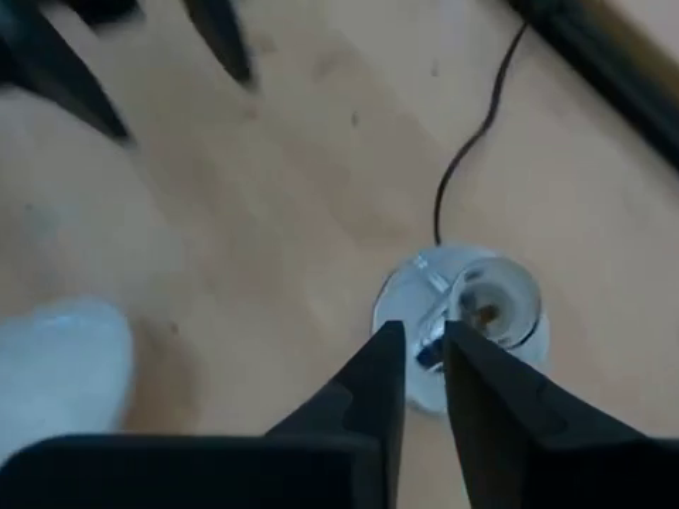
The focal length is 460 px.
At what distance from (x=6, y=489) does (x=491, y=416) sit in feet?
0.195

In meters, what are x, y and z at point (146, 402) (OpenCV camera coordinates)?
(-0.102, 0.079, 0.255)

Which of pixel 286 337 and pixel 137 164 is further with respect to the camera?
pixel 137 164

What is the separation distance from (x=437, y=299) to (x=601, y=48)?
21.9 cm

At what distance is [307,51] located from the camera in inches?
13.10

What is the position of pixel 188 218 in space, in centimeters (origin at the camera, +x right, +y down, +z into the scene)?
(-9.1, -2.2, 29.1)

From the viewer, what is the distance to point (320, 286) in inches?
10.79

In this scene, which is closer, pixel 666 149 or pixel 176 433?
pixel 176 433

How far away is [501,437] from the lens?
6.7 centimetres

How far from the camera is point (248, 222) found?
28.9 centimetres

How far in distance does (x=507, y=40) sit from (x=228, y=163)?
0.219 m

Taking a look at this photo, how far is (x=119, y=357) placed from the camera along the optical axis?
0.253 metres

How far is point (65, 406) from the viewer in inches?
9.62

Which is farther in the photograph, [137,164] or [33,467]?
[137,164]

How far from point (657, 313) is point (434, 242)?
0.457 ft

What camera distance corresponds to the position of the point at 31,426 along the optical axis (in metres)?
0.243

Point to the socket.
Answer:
[466, 311]

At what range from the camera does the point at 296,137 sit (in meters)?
0.309
